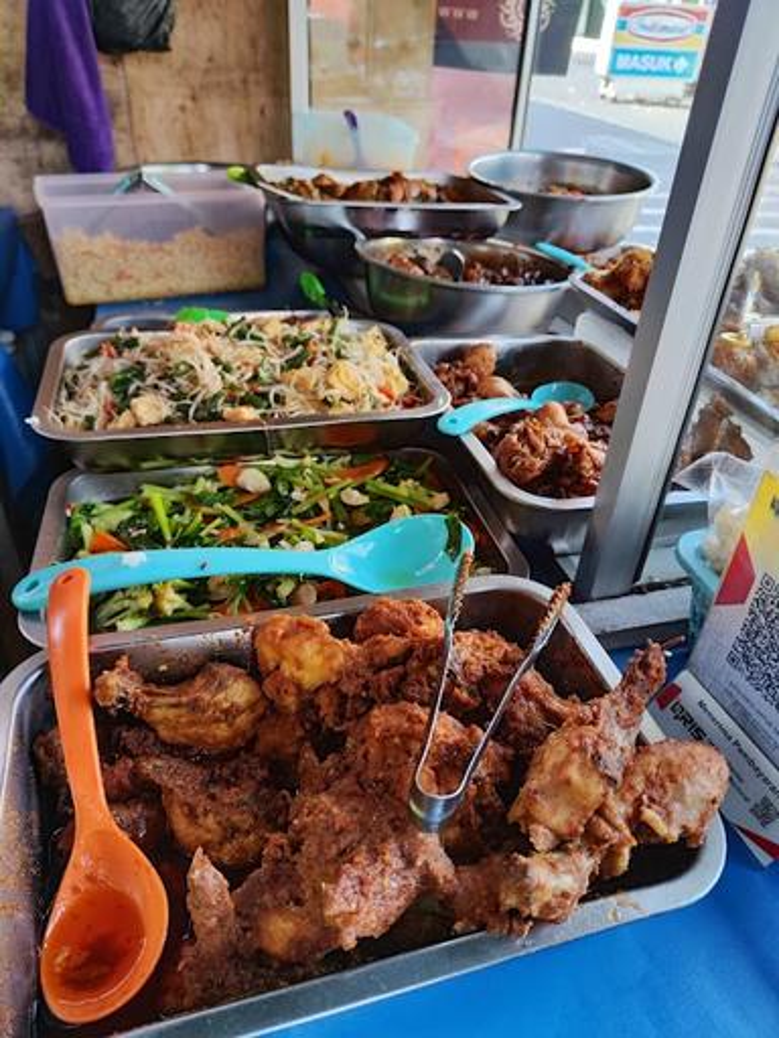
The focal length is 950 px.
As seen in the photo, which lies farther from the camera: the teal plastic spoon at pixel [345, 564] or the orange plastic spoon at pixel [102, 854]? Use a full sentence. Of the teal plastic spoon at pixel [345, 564] and the orange plastic spoon at pixel [102, 854], the one farther from the camera is the teal plastic spoon.
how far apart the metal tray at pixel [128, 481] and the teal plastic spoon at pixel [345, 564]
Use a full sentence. The metal tray at pixel [128, 481] and the teal plastic spoon at pixel [345, 564] sit about 212 mm from each other.
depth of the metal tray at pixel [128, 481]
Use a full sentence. Relative to the camera, the metal tray at pixel [128, 481] sits at a depth of 704 mm.
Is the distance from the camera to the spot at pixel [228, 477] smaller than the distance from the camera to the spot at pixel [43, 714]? no
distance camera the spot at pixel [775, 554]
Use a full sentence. Measured from the camera, the spot at pixel [775, 554] is 461 mm away.
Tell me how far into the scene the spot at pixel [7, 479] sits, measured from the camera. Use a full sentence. Relative to the camera, the spot at pixel [7, 479] sits at a depth of 942 mm.
